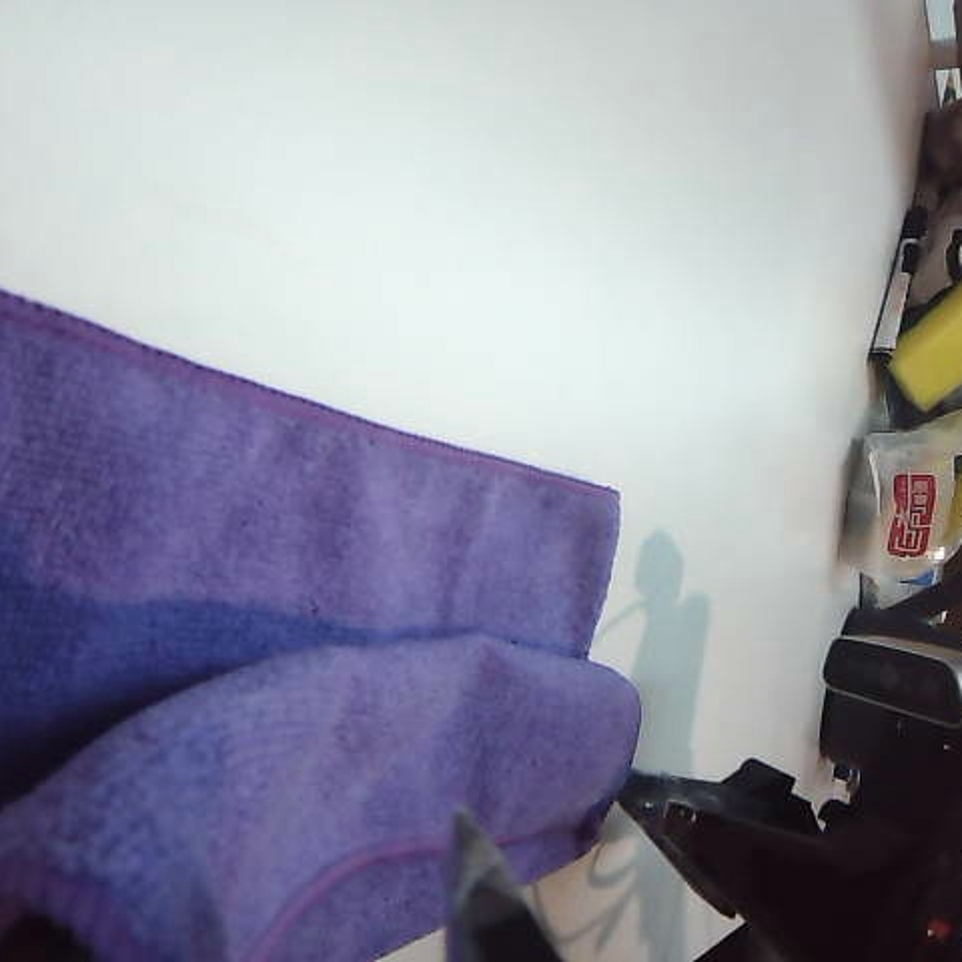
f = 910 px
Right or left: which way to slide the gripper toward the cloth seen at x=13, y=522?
Left
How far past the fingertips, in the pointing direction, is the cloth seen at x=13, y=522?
Roughly 64 mm
